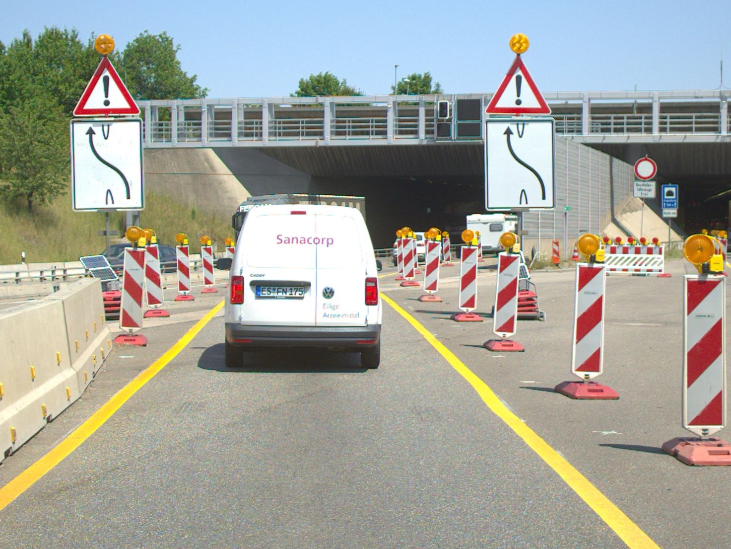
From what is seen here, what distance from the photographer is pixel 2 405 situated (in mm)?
11123

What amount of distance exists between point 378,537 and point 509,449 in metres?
3.67

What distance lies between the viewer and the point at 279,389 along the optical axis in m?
16.7

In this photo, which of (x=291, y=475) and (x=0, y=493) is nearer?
(x=0, y=493)

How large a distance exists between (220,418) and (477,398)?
2.97 meters

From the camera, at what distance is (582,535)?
884 centimetres

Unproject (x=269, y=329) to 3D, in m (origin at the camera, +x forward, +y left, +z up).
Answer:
(17.96, 1.01, -0.57)

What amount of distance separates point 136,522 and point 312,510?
0.99 meters

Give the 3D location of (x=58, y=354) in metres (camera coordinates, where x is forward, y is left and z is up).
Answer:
(13.93, 2.51, -0.65)

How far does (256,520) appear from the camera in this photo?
9.21m

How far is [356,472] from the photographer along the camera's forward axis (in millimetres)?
11122

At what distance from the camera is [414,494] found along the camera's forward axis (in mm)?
10155

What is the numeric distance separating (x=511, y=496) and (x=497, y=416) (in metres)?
4.33

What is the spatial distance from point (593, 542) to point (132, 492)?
3.01m

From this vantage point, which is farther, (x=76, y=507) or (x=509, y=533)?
(x=76, y=507)

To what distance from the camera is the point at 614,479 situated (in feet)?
35.9

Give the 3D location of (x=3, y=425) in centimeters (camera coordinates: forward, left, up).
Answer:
(1110, 236, -98)

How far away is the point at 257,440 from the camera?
12745 millimetres

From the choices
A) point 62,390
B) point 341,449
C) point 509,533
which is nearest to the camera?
point 509,533

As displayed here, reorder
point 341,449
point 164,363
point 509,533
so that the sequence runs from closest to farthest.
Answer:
point 509,533 < point 341,449 < point 164,363

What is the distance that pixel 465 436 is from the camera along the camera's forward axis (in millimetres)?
13286

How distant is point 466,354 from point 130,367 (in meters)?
4.77

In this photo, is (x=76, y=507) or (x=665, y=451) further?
(x=665, y=451)
